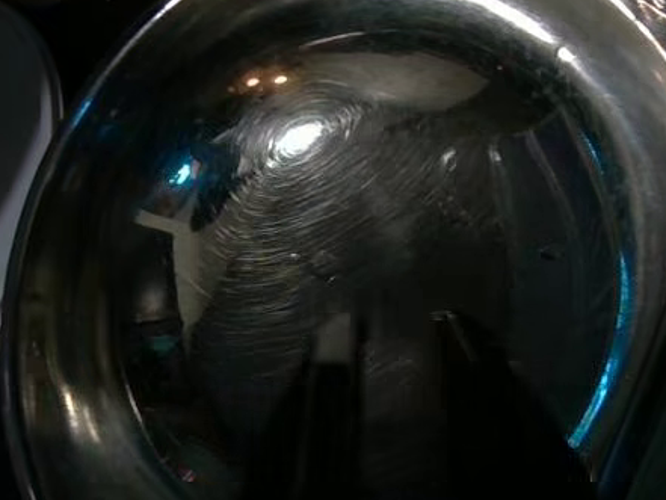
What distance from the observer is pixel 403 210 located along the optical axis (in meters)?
0.15

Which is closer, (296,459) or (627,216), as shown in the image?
(296,459)

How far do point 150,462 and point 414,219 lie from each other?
0.09 meters

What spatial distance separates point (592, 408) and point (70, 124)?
0.442ft

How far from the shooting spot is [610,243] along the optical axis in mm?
134

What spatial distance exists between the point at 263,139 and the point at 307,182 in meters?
0.02

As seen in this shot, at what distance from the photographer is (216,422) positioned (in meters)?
0.15

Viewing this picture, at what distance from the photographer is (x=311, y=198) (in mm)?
157

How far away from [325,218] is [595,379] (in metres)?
0.07

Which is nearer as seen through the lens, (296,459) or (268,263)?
(296,459)

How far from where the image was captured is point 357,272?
0.15m

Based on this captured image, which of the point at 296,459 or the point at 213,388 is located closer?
the point at 296,459

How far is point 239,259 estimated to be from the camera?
0.16 meters

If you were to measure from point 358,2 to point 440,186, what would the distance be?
0.05 m

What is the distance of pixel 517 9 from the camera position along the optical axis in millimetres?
143

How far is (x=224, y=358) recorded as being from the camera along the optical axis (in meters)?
0.15

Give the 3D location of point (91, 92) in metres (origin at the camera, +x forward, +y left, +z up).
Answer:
(0.152, 0.059, 0.038)

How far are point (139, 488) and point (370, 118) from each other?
4.17 inches

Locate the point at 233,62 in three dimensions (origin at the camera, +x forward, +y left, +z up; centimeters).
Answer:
(16.1, 2.6, 4.9)

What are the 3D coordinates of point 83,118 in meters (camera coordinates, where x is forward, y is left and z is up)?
(0.152, 0.060, 0.032)

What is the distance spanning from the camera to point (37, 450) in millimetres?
142
